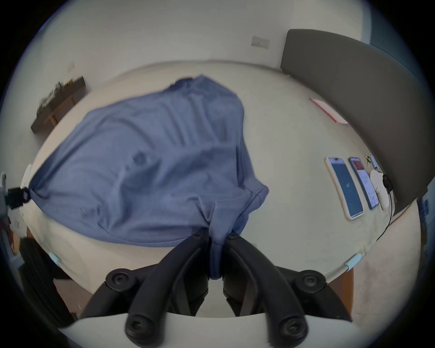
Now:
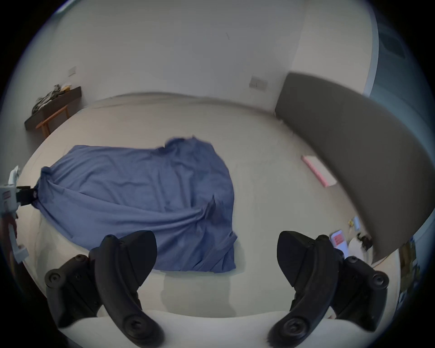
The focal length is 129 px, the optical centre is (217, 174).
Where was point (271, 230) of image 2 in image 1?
[287, 135]
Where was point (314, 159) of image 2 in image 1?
[323, 102]
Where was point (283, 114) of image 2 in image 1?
[288, 68]
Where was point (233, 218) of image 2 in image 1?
[246, 122]
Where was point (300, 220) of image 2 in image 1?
[316, 135]
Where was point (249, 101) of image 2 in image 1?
[253, 60]
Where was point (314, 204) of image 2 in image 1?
[328, 128]
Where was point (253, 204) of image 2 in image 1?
[265, 115]
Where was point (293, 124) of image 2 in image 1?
[299, 76]
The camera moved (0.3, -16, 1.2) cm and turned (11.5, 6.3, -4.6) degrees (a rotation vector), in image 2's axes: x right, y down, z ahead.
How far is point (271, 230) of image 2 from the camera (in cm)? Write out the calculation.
Same point in image 1: (287, 135)
Lens distortion: too large to triangulate
Depth ≈ 27.6 cm
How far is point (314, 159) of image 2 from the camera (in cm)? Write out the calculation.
Same point in image 1: (323, 102)
Lens distortion: too large to triangulate
Depth ≈ 58.9 cm
